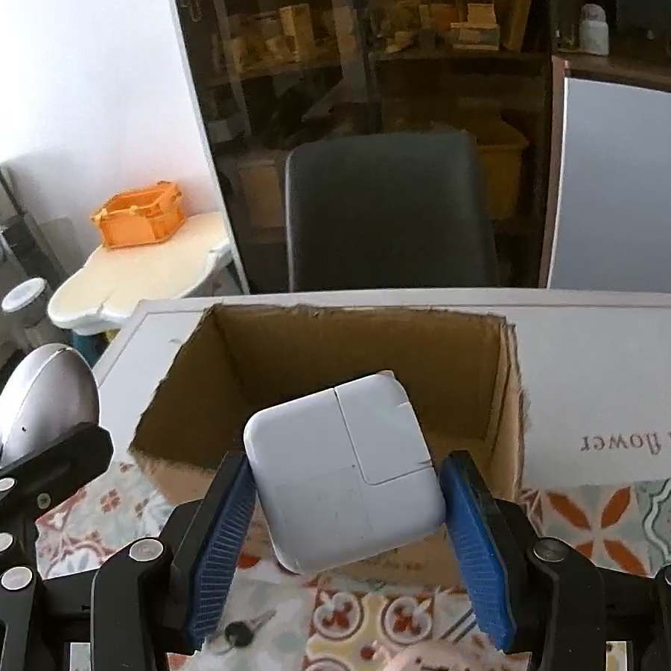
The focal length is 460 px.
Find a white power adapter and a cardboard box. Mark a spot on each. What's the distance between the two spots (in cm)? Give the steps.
White power adapter: pixel (346, 479), depth ≈ 10.3 cm
Cardboard box: pixel (247, 359), depth ≈ 38.6 cm
Offset in the image plane ≈ 8.7 cm
Depth offset = 38.6 − 10.3 = 28.3 cm
Straight-line distance = √(offset in the image plane² + depth offset²) = √(8.7² + 28.3²) = 29.6 cm
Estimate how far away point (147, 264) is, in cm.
130.9
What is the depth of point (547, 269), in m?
1.05
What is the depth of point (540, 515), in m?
0.34
